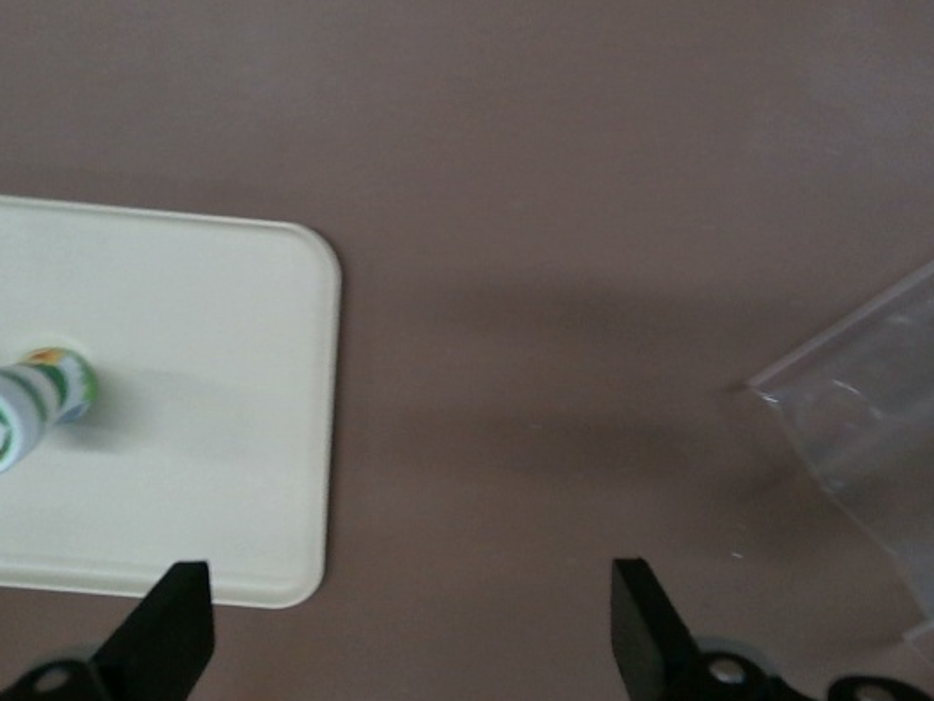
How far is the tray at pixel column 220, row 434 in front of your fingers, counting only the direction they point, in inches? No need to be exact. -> Depth-wise, along the approach, the tray at pixel column 220, row 434 lies in front of the fingers by 12 in.
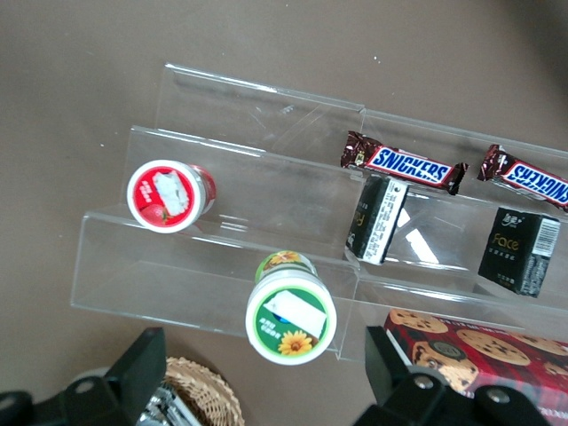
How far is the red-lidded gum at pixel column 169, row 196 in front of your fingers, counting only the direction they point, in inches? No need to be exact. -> Depth-wise, along the approach, the red-lidded gum at pixel column 169, row 196 lies in front of the fingers by 4 in.
